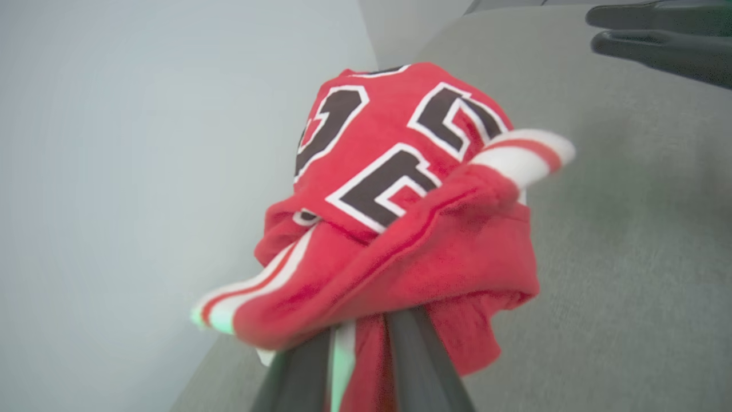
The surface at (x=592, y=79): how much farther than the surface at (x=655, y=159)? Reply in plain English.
How much farther the surface at (x=592, y=79) is than the surface at (x=655, y=159) from the camera: 9.1 cm.
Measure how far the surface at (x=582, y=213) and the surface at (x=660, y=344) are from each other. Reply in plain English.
The surface at (x=582, y=213) and the surface at (x=660, y=344) are 10.9 cm apart.
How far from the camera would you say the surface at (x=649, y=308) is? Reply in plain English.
As far as I can tell, the surface at (x=649, y=308) is 19.2 cm from the camera.
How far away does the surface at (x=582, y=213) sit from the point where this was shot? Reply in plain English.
The surface at (x=582, y=213) is at a depth of 24.6 cm.
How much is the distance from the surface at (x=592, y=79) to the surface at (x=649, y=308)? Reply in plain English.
The direct distance between the surface at (x=592, y=79) and the surface at (x=649, y=308) works out to 28.9 cm.
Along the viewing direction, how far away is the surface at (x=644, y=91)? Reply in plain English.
As far as I can tell, the surface at (x=644, y=91) is 30.4 cm from the camera.
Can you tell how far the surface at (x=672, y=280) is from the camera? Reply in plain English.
Along the camera's viewing axis, the surface at (x=672, y=280) is 19.6 cm out.
